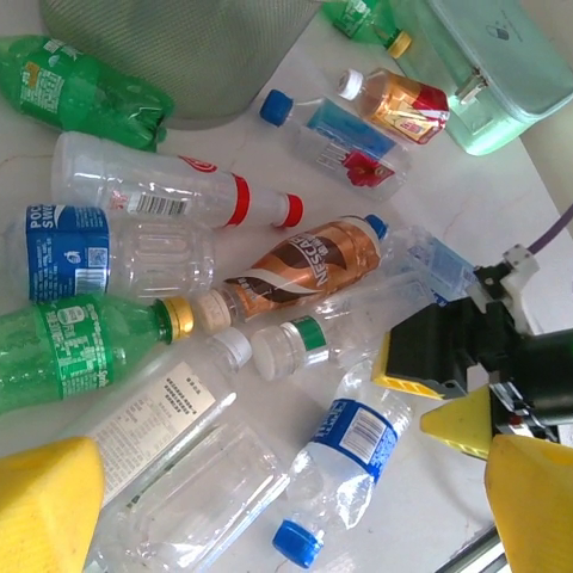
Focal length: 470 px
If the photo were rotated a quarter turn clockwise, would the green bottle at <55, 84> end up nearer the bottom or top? top
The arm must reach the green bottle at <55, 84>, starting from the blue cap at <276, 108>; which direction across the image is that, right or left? left
